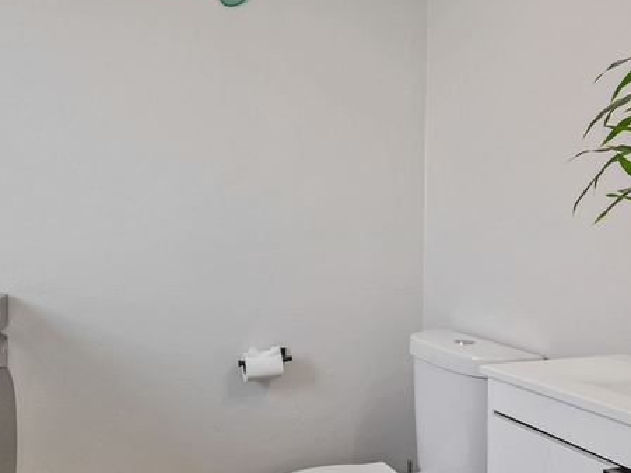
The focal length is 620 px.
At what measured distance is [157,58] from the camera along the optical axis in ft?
6.29

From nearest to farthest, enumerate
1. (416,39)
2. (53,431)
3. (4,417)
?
(4,417) → (53,431) → (416,39)

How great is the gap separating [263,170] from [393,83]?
568 millimetres

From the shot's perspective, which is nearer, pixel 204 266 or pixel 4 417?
pixel 4 417

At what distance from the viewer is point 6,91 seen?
1.77 meters

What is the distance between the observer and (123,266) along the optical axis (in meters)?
1.87

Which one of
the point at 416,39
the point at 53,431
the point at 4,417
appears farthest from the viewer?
the point at 416,39

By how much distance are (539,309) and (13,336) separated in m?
1.49

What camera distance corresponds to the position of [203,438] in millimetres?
1936

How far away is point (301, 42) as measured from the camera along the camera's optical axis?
208cm

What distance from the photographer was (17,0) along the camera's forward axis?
5.88ft

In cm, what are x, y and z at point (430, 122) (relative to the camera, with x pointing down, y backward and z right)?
(-39, -222, 40)

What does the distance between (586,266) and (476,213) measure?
48 centimetres

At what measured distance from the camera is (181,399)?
1.92m

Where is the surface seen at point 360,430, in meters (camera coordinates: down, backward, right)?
(0.68, -2.11, 0.15)

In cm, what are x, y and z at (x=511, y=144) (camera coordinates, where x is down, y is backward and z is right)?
(-25, -181, 55)

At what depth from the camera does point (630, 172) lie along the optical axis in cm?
124

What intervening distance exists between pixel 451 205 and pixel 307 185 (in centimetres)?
48

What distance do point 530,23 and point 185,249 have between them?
3.89 ft

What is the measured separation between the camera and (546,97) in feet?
5.53

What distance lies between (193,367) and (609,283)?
121 centimetres

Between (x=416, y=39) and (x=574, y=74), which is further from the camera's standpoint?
(x=416, y=39)
